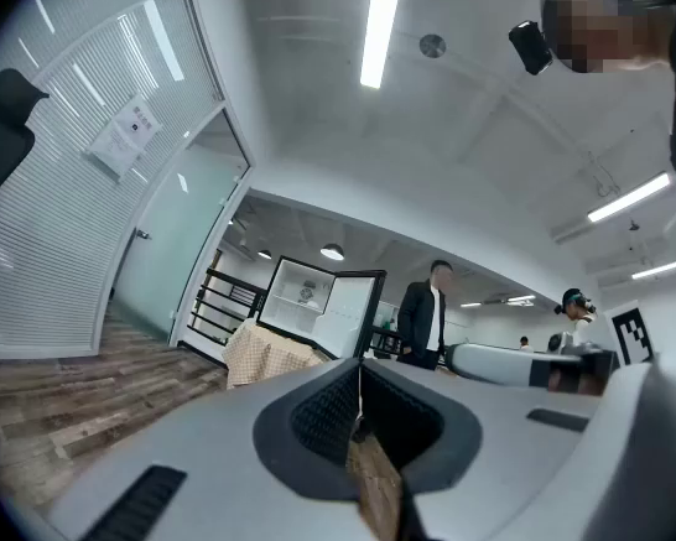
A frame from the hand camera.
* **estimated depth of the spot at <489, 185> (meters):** 2.17
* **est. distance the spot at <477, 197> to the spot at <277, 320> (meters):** 3.05
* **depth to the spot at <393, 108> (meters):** 1.73
